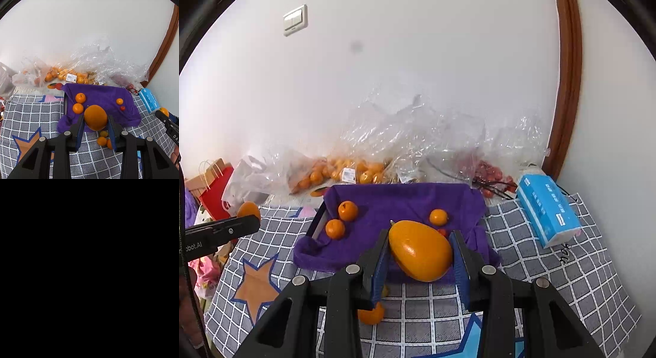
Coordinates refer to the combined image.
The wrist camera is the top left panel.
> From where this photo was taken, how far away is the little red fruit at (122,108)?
35.9 cm
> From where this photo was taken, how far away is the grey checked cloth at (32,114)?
26.0 cm
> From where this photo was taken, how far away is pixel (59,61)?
42.7 cm
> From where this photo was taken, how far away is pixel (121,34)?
38.8 cm
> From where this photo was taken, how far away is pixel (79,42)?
40.0 cm
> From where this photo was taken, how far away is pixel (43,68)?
33.4 cm
